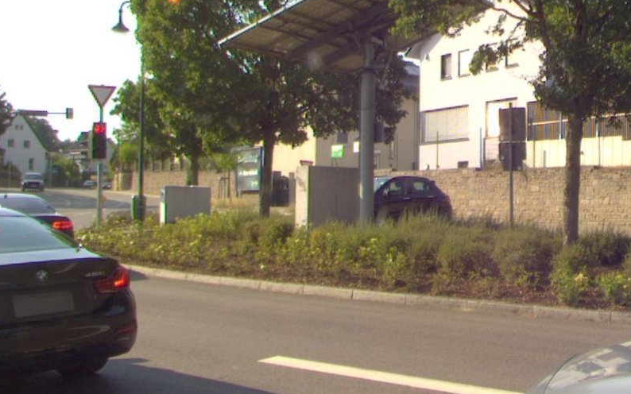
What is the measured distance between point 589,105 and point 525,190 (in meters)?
18.9

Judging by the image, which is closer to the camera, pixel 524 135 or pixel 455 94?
pixel 524 135

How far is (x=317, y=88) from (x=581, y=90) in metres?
11.4

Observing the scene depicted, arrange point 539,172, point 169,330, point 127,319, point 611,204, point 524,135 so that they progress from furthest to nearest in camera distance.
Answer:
point 539,172 → point 611,204 → point 524,135 → point 169,330 → point 127,319

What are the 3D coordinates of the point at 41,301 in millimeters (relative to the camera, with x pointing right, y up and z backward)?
(-1798, -682, -5854)

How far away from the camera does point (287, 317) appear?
960cm

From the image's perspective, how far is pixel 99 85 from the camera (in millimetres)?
26891

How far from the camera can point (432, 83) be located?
43.4 m

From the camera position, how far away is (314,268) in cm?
1279

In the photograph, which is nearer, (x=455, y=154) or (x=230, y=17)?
(x=230, y=17)

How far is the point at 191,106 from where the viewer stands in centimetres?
1808

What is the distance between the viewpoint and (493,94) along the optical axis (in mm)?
38889

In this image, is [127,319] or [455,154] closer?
[127,319]

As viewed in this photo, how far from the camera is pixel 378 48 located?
55.6 feet

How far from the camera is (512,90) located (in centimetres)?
3762

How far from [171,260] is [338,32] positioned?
5.12m

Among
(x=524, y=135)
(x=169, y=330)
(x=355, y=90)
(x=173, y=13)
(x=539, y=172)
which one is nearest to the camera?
(x=169, y=330)

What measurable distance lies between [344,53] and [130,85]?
18144mm

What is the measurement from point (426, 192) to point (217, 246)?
7.59 meters

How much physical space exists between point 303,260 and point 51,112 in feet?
158

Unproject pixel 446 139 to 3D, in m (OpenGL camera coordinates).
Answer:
(7.17, 3.03, -42.44)

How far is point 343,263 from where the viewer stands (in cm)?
1274

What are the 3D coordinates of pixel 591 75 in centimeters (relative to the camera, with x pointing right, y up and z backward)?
(371, 160, -1008)
